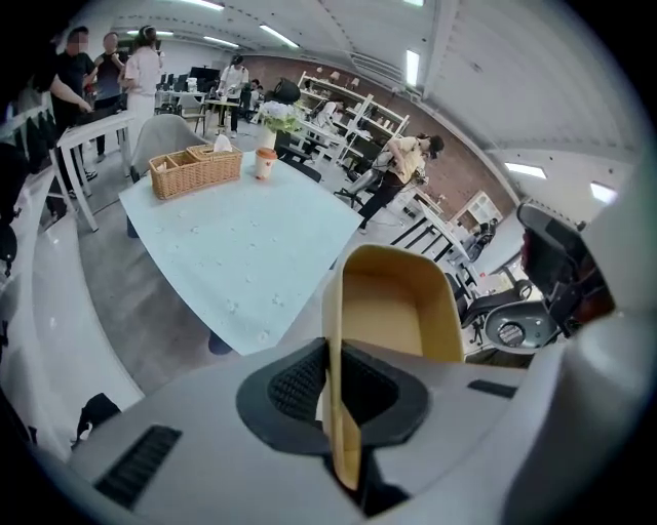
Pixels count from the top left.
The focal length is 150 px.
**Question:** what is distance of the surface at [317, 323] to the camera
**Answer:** Its depth is about 41.3 in.

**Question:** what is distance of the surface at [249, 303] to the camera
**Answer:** Its depth is about 11.4 in.

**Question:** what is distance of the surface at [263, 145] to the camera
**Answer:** Its depth is about 21.1 in.

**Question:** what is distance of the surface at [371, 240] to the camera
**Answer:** Its depth is about 82.0 in.

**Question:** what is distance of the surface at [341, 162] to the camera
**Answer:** Its depth is about 144.4 in.

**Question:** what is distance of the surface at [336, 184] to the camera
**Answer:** Its depth is about 112.7 in.

